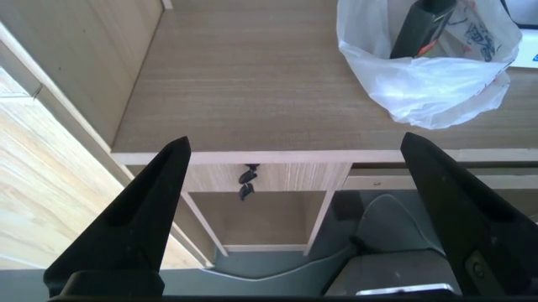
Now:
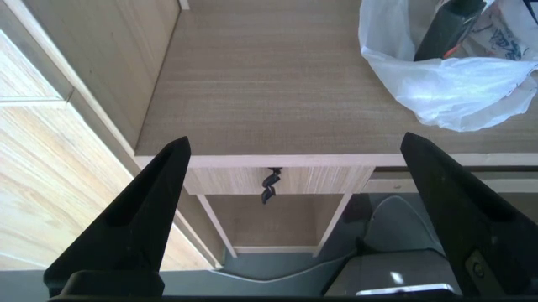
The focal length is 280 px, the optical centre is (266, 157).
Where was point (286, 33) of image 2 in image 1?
[267, 32]
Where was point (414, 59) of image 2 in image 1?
[390, 56]
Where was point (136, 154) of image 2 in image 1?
[113, 151]
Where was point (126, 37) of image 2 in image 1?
[101, 35]
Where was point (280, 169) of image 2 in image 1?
[257, 166]
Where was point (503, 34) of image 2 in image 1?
[477, 29]
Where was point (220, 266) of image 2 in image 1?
[211, 265]
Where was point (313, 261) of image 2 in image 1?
[304, 259]
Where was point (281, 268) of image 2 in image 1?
[271, 267]
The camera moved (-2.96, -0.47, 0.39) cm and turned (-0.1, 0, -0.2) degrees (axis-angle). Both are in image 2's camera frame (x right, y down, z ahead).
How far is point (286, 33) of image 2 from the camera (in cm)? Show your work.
Same point in image 1: (267, 32)
Lens distortion: small
Corrected for the turn = (267, 32) rotated by (0.1, 0, 0.2) degrees = (267, 31)
Shift in x = 267 - 286 = -19 px
Pixels from centre = 267 - 266 = 1 px
Depth = (focal length · move right - pixels from centre · move ahead) / shift = (280 · (-2.96) - 1 · 0.39) / (-19) = (-828.8 - 0.39) / (-19) = -829.19 / (-19) = 43.6 cm
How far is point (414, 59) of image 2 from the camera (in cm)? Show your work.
Same point in image 1: (390, 56)
Lens distortion: small
Corrected for the turn = (390, 56) rotated by (0.1, 0, 0.2) degrees = (390, 56)
Shift in x = 390 - 414 = -24 px
Pixels from centre = 390 - 266 = 124 px
Depth = (focal length · move right - pixels from centre · move ahead) / shift = (280 · (-2.96) - 124 · 0.39) / (-24) = (-828.8 - 48.36) / (-24) = -877.16 / (-24) = 36.5 cm
